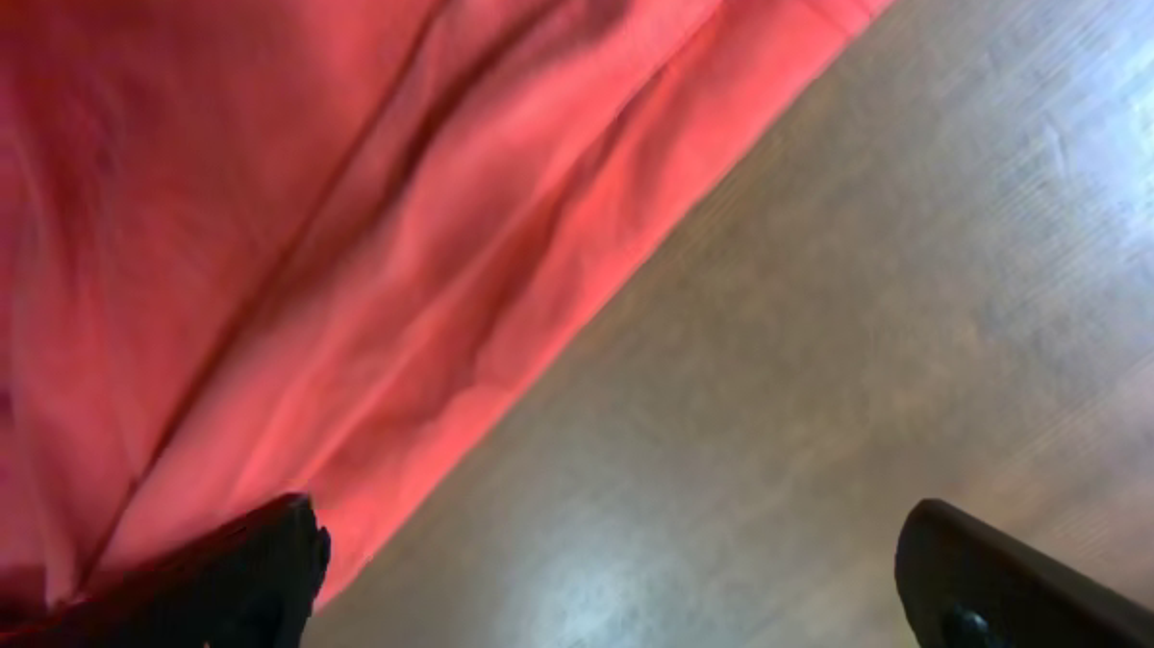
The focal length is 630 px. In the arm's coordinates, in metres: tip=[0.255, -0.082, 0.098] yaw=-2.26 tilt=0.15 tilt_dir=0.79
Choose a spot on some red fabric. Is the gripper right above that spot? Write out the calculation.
Red fabric: pixel (356, 156)
Spot straight below the gripper: (665, 274)
Offset right in the image ≈ -0.091 m
Offset up in the image ≈ 0.035 m
Image right, in the arm's axes = (cos(yaw), sin(yaw)) = (cos(-2.26), sin(-2.26)) = (-0.636, -0.772)
Image up, in the arm's axes = (-sin(yaw), cos(yaw)) = (0.772, -0.636)
Move = offset right · image right + offset up · image up = -0.091 · (-0.636, -0.772) + 0.035 · (0.772, -0.636) = (0.085, 0.048) m
New position = tip + move = (0.255, -0.082) + (0.085, 0.048) = (0.340, -0.034) m
Length of the move = √(0.085² + 0.048²) = 0.098 m
Lined up (within 0.02 m)? 0.098 ≥ 0.02, so no
